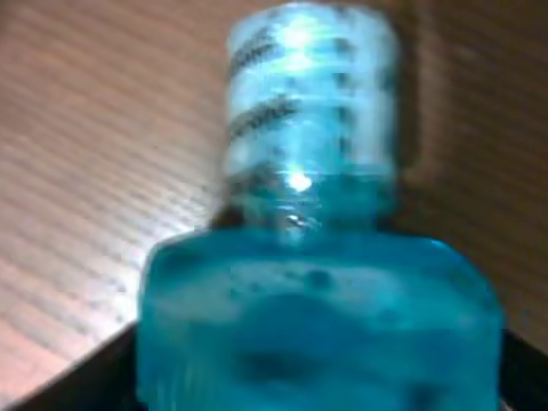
Input: What's the z-distance of the surface at [34, 304] from the camera in cm? Leave out the unit.
Output: 11.2
Input: depth of the surface at [466, 337]
Answer in cm. Leave out the unit.
Output: 6.0
Input: distance camera the surface at [518, 65]
Answer in cm. Leave out the unit.
Output: 8.3
